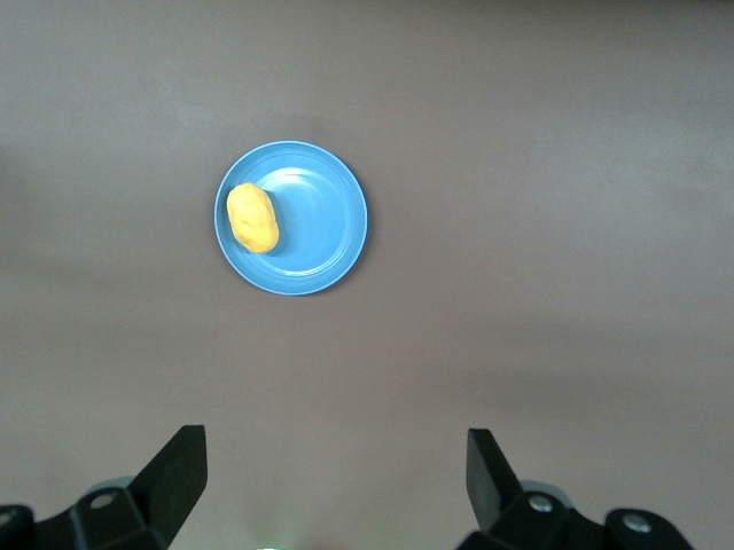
Is the yellow potato @ [250, 211]'s width bigger than 100 millimeters? Yes or no? no
width of the light-blue plate @ [317, 197] in mm? Digits only. 200
How much does the yellow potato @ [250, 211] measure along its longest side in mm? Digits only. 89
Camera distance of the light-blue plate @ [317, 197] in mm? Digits only. 586
The yellow potato @ [250, 211] is how far from the camera in mm? Digits only. 540
